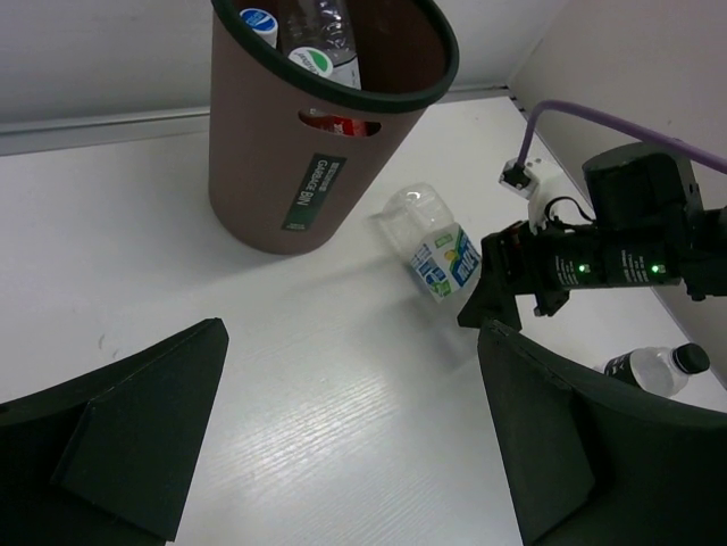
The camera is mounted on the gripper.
The distance from the camera to the spot at (145, 314) comes out to 41cm.
The distance from the camera to the spot at (525, 515) comes out to 11cm.
The distance from the camera to the spot at (281, 122) comes out to 32cm.
The distance from the camera to the spot at (592, 302) comes out to 65cm.
The distance from the camera to the spot at (642, 137) comes out to 34cm.
The distance from the camera to the spot at (150, 283) comes out to 43cm.
The distance from the camera to the spot at (526, 418) comes out to 10cm.
